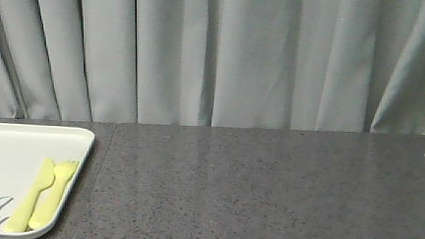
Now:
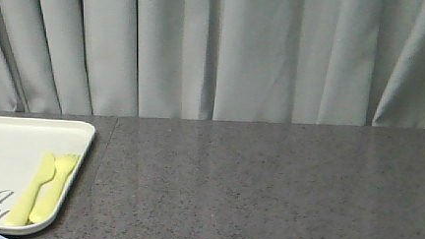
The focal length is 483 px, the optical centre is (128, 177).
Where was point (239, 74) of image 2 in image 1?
[238, 80]
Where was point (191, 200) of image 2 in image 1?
[190, 206]
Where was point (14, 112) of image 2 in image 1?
[13, 119]
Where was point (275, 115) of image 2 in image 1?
[274, 121]
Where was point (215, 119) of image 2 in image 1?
[214, 125]
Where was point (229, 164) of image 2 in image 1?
[228, 170]
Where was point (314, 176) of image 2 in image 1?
[312, 182]
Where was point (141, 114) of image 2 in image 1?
[140, 121]
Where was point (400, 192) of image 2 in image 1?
[399, 198]
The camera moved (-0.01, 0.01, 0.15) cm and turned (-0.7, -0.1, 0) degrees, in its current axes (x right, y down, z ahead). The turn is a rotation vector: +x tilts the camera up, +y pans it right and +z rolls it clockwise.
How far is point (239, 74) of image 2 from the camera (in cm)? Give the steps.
Same point in image 1: (238, 80)
Lens distortion: small
Without the rotation = (238, 80) rotated by (0.7, 0.1, 0) degrees = (239, 74)
Shift in x = 239 - 239 = 0 px, too small to triangulate
Depth ≈ 68.7 cm
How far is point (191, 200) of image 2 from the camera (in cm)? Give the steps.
Same point in image 1: (190, 206)
Lens distortion: small
Without the rotation = (190, 206) rotated by (0.7, 0.1, 0) degrees = (191, 200)
Shift in x = 191 - 191 = 0 px, too small to triangulate
Depth ≈ 52.9 cm
